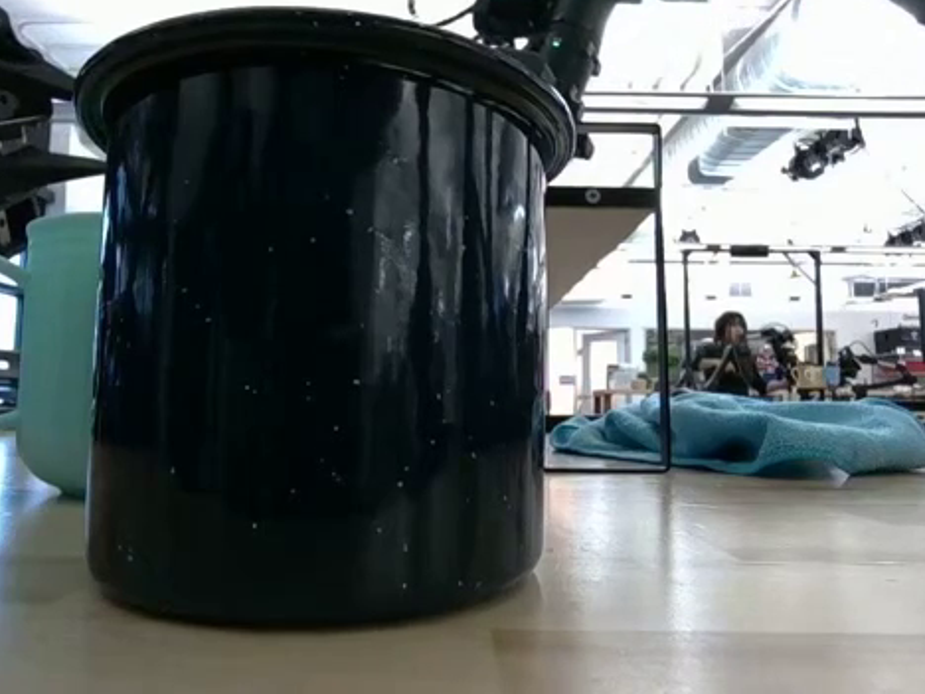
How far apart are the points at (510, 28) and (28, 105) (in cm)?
42.4
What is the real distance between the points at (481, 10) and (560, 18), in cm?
9.3
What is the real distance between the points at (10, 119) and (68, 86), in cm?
10.6
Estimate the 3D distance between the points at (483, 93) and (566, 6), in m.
0.107
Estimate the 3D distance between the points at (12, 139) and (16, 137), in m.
0.003
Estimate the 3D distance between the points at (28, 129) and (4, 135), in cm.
1.7
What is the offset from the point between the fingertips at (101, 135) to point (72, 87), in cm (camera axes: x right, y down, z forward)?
-0.8, -2.1, -1.6
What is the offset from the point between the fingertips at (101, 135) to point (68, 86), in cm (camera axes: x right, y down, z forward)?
-1.0, -2.2, -1.6
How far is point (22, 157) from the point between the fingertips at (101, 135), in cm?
5.8
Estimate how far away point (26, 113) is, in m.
0.432
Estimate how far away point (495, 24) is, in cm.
63.7
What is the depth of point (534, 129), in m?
0.568
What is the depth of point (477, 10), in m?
0.636
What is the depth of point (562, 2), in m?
0.582
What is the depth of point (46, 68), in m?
0.358
